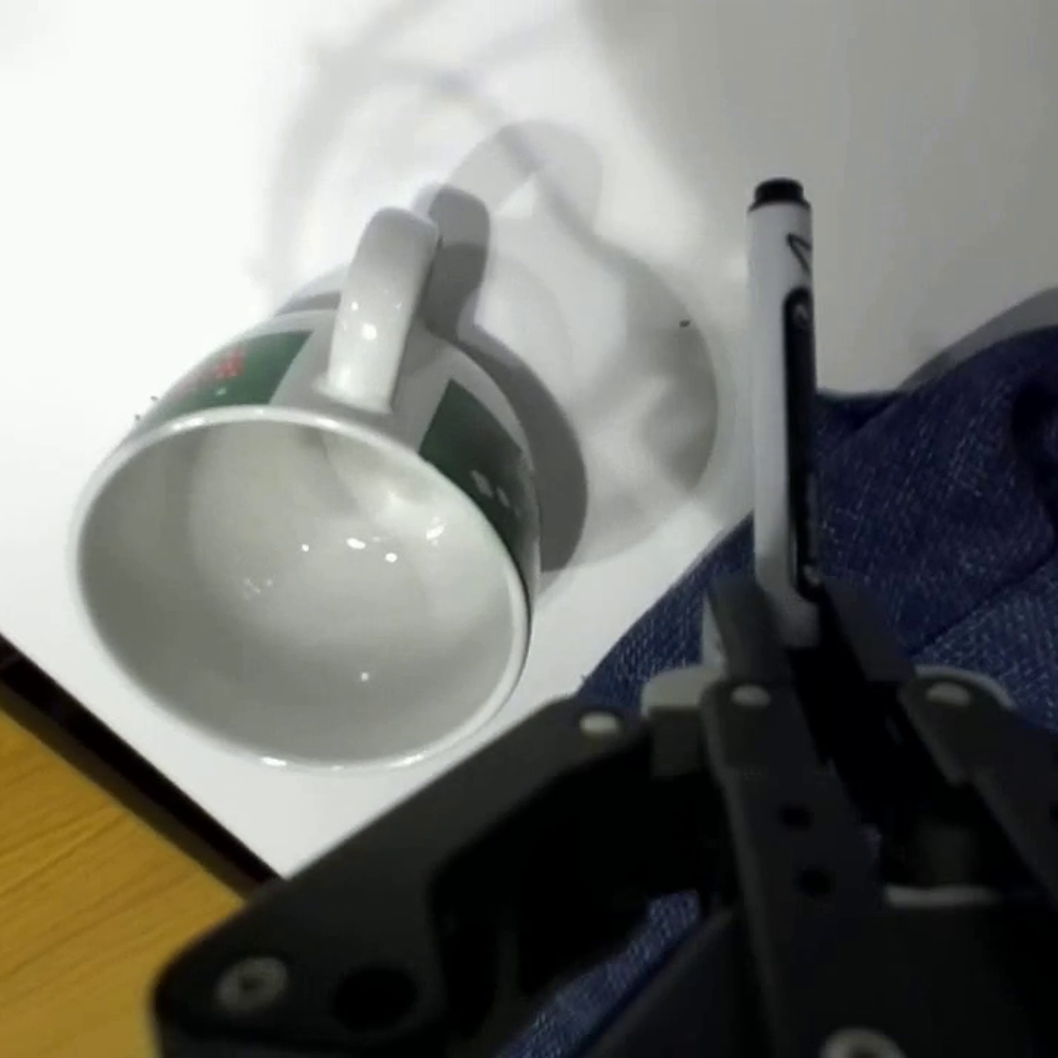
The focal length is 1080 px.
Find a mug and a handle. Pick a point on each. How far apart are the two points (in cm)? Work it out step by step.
Mug: at (307, 534), depth ≈ 35.3 cm
Handle: at (385, 276), depth ≈ 25.0 cm
Gap in the image plane ≈ 7.5 cm
Depth gap = 35.3 - 25.0 = 10.3 cm
Distance = sqrt(gap in the image plane^2 + depth gap^2) = sqrt(7.5^2 + 10.3^2) = 12.7 cm
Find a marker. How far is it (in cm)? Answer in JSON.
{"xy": [778, 215], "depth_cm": 15.3}
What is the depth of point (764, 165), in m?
0.298
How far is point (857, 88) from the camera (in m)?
0.286
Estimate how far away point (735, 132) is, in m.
0.294
